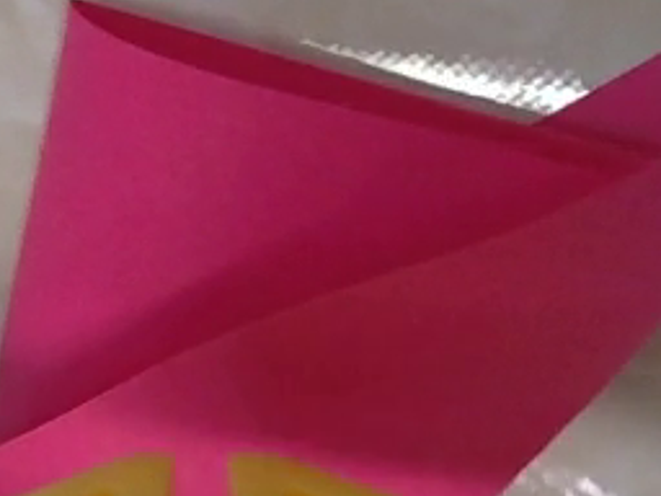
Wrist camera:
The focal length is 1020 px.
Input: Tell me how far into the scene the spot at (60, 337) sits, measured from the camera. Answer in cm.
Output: Maybe 12.5 centimeters.
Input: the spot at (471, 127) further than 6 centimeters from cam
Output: yes
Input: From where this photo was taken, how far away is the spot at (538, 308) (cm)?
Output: Close to 10.1 centimeters.
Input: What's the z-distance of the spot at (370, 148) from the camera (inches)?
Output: I'd estimate 4.1 inches.
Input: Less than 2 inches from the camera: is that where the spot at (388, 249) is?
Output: no
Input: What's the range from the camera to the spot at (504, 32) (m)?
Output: Looks like 0.102 meters.
